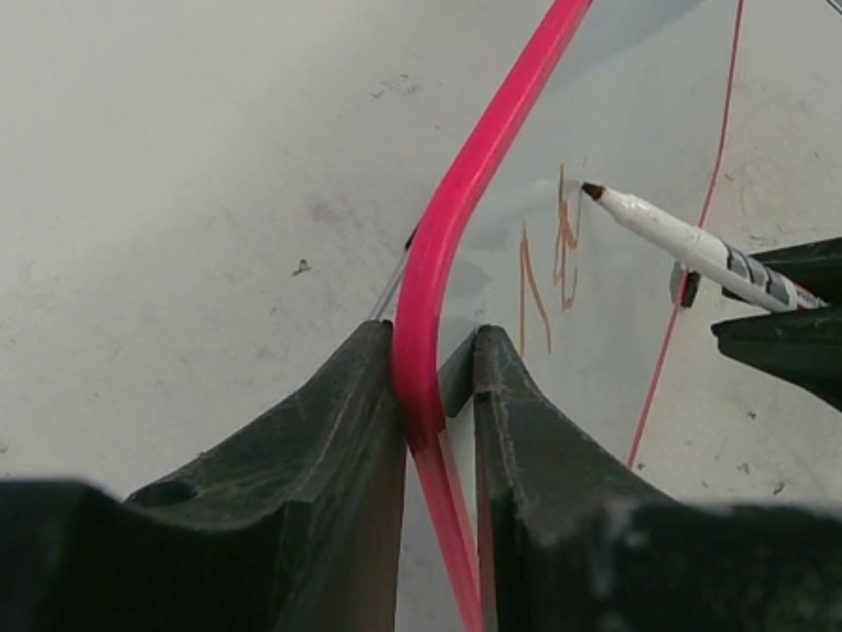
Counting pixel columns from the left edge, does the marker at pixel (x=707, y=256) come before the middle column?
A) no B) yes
A
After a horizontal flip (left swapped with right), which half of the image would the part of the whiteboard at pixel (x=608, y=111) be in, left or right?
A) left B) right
A
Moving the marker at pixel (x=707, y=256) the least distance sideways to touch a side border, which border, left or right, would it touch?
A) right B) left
A
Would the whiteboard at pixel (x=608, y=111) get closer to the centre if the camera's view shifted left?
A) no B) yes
A
